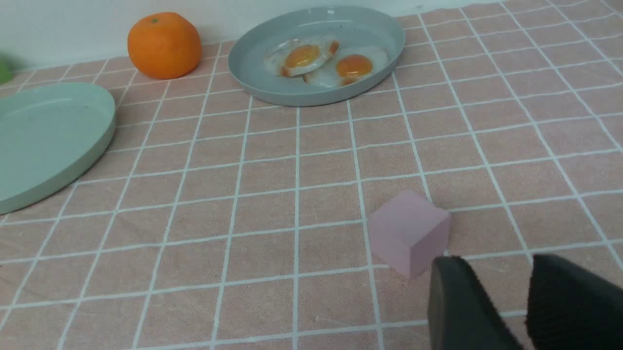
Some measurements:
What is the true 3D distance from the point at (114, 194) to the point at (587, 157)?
~36.6cm

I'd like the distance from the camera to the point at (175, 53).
~47.0cm

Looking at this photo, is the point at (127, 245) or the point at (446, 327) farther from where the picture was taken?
the point at (127, 245)

